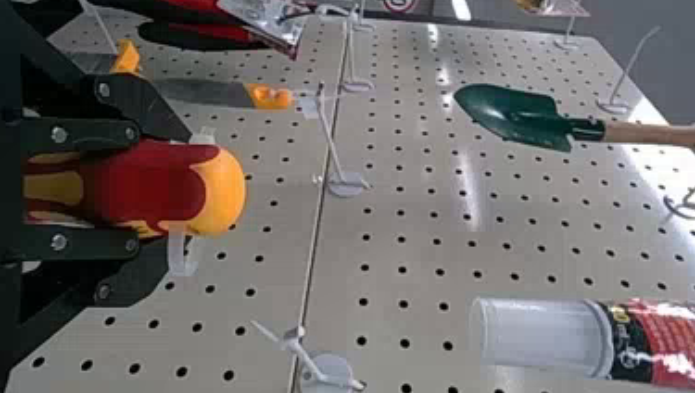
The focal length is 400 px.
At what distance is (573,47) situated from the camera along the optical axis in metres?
0.590

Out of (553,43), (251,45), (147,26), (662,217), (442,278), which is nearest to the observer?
(442,278)

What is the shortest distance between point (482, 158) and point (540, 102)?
96mm

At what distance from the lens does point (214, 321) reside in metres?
0.274

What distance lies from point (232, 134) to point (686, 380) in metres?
0.385

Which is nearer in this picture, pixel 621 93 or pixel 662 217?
pixel 662 217

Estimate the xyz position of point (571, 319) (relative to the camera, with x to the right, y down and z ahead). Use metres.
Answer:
(0.098, 0.054, 0.173)

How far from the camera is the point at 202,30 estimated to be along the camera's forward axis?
0.406 m

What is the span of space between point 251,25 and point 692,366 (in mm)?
419

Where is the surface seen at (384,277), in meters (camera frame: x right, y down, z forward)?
(0.028, 0.060, 0.301)

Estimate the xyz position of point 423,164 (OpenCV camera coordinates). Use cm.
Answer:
(7.4, -3.2, 39.1)

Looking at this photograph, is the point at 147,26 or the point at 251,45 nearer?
the point at 147,26

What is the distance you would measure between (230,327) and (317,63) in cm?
36.3

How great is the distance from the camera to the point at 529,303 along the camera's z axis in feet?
0.596

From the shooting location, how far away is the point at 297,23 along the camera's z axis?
0.432 m

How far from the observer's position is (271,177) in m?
0.371

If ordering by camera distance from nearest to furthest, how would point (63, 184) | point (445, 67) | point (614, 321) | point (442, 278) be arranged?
1. point (63, 184)
2. point (614, 321)
3. point (442, 278)
4. point (445, 67)

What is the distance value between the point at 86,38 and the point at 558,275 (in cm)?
62.6

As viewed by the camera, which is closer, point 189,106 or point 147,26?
point 147,26

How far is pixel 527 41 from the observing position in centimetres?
59.9

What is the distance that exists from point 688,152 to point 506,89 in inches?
10.61

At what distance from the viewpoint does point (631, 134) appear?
0.303m

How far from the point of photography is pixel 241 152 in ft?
1.289
